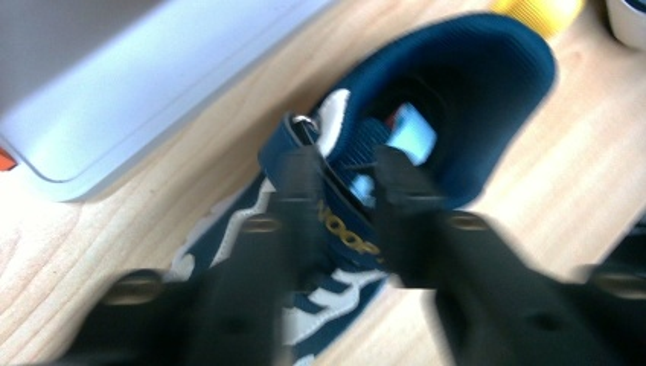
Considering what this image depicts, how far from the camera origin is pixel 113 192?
179mm

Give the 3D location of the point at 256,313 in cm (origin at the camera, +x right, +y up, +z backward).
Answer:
(-1.1, -2.2, -5.5)

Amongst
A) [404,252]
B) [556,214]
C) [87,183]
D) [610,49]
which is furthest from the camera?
[610,49]

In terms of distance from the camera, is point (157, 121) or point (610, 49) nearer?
point (157, 121)

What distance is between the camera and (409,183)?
0.089 m

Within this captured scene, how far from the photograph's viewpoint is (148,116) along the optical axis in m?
0.179

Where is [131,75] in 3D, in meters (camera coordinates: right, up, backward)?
(-0.104, 0.059, -0.180)

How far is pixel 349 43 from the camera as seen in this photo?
0.212 meters

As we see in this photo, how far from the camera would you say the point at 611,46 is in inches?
9.86

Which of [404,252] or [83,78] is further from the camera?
[83,78]

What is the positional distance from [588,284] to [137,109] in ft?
0.654

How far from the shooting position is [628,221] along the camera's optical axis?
0.238 m

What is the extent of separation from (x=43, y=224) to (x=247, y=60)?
140mm

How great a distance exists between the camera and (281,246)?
72 millimetres

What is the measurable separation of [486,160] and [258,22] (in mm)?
149

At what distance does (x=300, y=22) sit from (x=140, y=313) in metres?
0.185

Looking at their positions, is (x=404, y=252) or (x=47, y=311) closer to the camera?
(x=404, y=252)

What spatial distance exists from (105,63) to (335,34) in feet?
0.440

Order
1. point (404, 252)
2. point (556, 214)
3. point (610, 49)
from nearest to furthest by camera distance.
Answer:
point (404, 252)
point (556, 214)
point (610, 49)

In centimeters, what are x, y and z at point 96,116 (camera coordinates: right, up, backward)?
(-12.0, 3.5, -17.4)

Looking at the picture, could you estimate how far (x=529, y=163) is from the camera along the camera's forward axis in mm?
228

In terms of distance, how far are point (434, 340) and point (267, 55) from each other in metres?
0.203

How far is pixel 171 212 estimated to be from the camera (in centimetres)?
18.3
